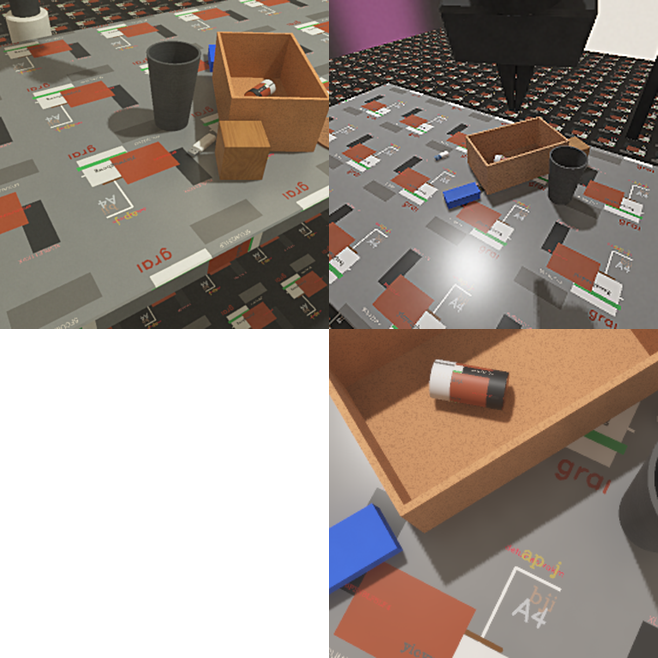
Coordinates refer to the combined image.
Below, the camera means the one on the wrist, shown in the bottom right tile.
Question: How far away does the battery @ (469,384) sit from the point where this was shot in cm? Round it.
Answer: 33

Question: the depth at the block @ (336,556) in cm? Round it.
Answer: 32

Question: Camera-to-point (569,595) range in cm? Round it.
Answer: 34

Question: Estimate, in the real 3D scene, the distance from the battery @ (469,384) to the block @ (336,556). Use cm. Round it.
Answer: 14

